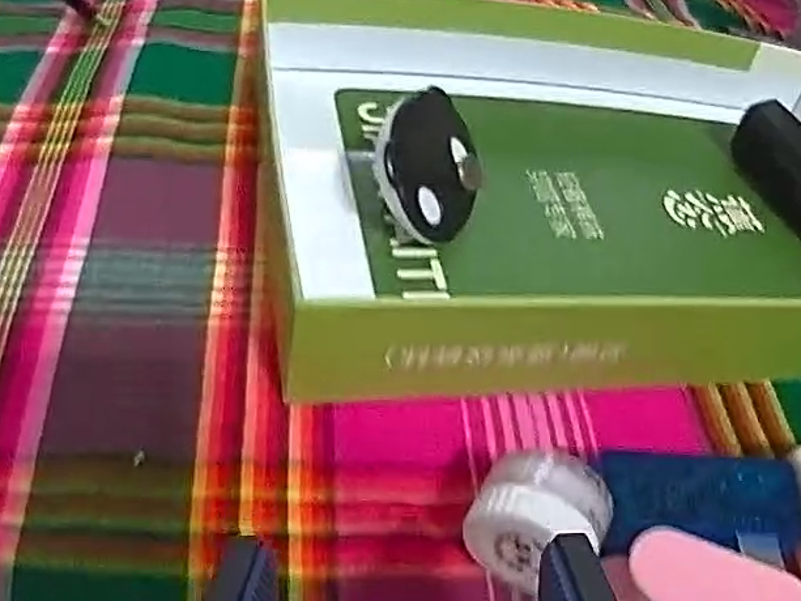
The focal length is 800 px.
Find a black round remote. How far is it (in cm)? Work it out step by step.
Position in the image: (431, 169)
Endpoints: (402, 97), (450, 240)
Apparent span = √((450 − 402)² + (240 − 97)²) = 151 px
Actual span ≈ 4.2 cm
Depth = focal length × actual span / apparent span = 800 × 4.2 / 151 = 22.3 cm
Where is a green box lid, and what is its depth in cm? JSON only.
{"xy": [614, 354], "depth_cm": 19.0}
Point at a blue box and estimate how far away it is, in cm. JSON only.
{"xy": [693, 495], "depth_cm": 17.0}
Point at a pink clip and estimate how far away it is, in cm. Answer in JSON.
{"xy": [719, 600], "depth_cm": 14.5}
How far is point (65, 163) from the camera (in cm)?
22.6
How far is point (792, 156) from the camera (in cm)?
26.0
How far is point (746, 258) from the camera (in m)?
0.251
